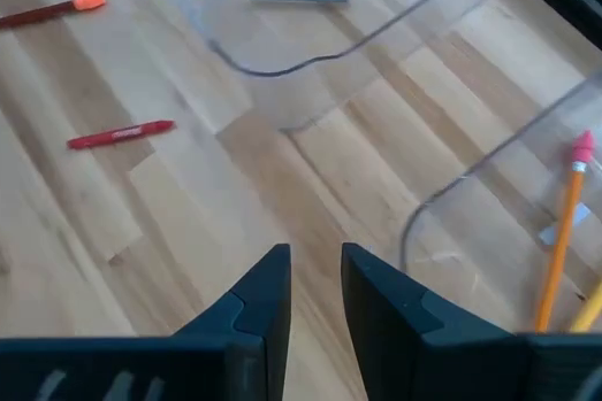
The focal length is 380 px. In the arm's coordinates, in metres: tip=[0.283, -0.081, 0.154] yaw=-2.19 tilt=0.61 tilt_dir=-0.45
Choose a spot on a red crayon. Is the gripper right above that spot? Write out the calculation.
Red crayon: at (109, 137)
Going straight down, the gripper lands at: (326, 275)
Error right in the image ≈ -0.174 m
Error up in the image ≈ 0.111 m
Image right, in the arm's axes = (cos(yaw), sin(yaw)) = (cos(-2.19), sin(-2.19)) = (-0.580, -0.814)
Image up, in the arm's axes = (-sin(yaw), cos(yaw)) = (0.814, -0.580)
Move = error right × image right + error up × image up = -0.174 × (-0.580, -0.814) + 0.111 × (0.814, -0.580) = (0.191, 0.077) m
New position = tip + move = (0.283, -0.081) + (0.191, 0.077) = (0.474, -0.004) m
Distance to move = √(0.191² + 0.077²) = 0.206 m
Lined up (within 0.02 m)? 0.206 ≥ 0.02, so no
